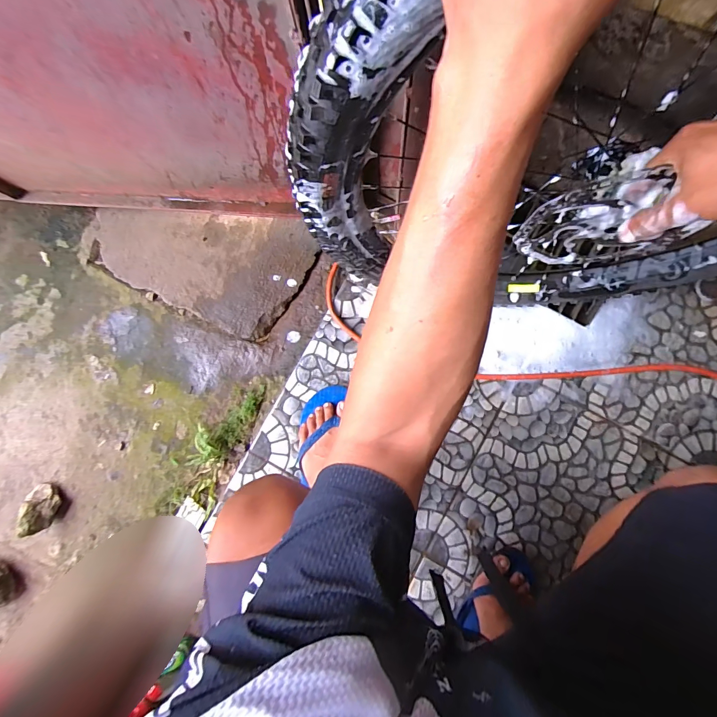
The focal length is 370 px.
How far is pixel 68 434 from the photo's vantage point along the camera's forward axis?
0.793m

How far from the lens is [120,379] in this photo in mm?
790

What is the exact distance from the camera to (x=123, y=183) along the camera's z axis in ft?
2.248

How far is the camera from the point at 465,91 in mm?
166

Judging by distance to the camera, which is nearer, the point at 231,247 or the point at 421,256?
the point at 421,256

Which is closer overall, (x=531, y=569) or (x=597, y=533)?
(x=597, y=533)

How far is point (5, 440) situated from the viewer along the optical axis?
791mm

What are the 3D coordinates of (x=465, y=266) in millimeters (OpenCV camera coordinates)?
(59, -51, 203)

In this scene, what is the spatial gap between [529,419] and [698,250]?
0.380 m

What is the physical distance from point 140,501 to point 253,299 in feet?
1.562

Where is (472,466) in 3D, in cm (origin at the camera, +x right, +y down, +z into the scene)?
(22.2, 20.7, 74.2)

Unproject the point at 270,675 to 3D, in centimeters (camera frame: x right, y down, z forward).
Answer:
(-4.3, 15.3, 18.8)

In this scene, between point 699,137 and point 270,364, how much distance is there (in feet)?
2.294

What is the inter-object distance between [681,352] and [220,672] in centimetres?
89.7

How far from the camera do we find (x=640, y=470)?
72.6cm

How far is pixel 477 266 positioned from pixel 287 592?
0.212 metres

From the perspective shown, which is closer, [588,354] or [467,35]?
[467,35]

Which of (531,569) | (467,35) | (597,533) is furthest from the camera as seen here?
(531,569)

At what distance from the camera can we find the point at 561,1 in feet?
0.450

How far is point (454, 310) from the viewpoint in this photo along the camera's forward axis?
215 millimetres

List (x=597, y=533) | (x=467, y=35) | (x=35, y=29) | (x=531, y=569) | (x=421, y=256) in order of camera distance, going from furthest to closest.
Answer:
(x=531, y=569), (x=597, y=533), (x=35, y=29), (x=421, y=256), (x=467, y=35)

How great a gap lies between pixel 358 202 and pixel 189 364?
54.0cm

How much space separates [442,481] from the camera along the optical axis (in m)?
0.744
